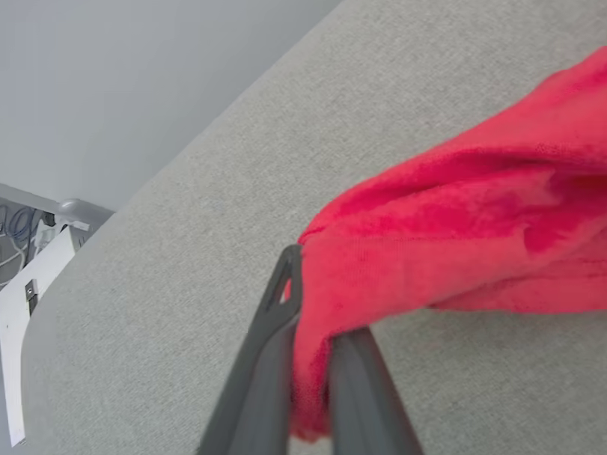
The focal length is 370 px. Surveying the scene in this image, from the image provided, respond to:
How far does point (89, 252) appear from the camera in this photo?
38.4cm

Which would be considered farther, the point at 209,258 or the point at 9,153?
the point at 9,153

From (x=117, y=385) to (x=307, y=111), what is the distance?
0.894 feet

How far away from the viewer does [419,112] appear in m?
0.24

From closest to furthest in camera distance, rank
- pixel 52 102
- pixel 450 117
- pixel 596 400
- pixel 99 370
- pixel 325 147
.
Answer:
1. pixel 596 400
2. pixel 450 117
3. pixel 325 147
4. pixel 99 370
5. pixel 52 102

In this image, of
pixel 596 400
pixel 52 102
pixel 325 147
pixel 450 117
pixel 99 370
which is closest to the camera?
pixel 596 400

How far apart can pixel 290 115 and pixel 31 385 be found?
381 millimetres

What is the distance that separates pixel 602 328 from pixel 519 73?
0.15 meters

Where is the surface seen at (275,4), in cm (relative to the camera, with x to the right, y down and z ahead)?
(-3.8, -30.8, 50.0)

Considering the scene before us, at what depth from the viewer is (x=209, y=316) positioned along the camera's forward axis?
26.9 cm

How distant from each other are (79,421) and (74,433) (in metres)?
0.01

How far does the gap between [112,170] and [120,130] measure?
0.09 m

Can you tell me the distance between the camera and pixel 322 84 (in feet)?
0.96

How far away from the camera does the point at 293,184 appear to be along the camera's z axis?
27.1 centimetres

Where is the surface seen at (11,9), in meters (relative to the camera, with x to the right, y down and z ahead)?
(-0.310, -0.232, 0.367)

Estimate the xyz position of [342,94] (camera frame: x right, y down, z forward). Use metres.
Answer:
(0.029, -0.101, 0.278)

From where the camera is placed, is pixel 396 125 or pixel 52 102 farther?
pixel 52 102

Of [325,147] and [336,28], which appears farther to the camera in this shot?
[336,28]

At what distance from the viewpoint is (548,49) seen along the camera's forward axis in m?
0.22

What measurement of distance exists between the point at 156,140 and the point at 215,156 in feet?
1.06

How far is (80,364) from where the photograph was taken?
32.4 cm

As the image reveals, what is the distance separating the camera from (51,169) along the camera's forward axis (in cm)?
54.7

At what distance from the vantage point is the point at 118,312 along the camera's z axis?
0.32m
